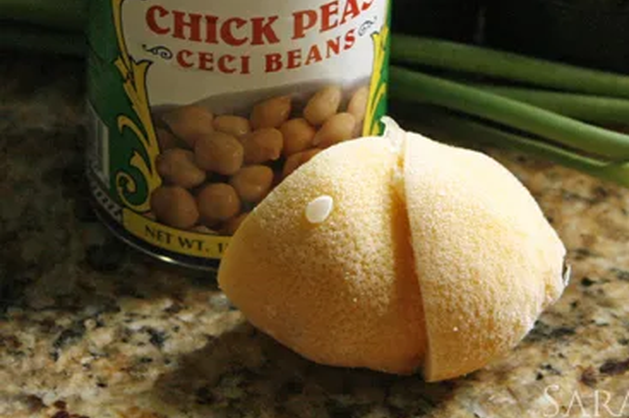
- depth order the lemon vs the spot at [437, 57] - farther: The spot at [437, 57]
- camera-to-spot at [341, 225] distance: 58.1 cm
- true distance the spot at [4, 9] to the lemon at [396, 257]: 15.7 cm
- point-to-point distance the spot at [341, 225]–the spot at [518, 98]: 10.7 cm
